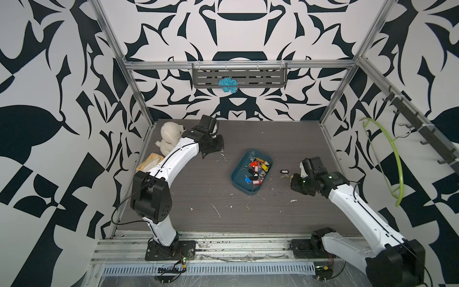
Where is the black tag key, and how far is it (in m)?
(286, 173), 0.985 m
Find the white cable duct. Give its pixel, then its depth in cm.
(148, 269), 71.4 cm
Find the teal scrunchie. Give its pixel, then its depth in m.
(228, 84), 0.923 m
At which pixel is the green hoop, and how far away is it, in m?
(399, 201), 0.657 m
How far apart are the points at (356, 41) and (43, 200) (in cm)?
138.3
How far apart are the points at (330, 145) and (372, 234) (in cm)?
81.4
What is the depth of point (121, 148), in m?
0.948
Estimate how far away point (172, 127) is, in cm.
91.5
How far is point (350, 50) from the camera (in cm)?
91.2
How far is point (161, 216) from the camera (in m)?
0.485
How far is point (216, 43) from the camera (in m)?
0.875
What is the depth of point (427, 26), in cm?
61.8
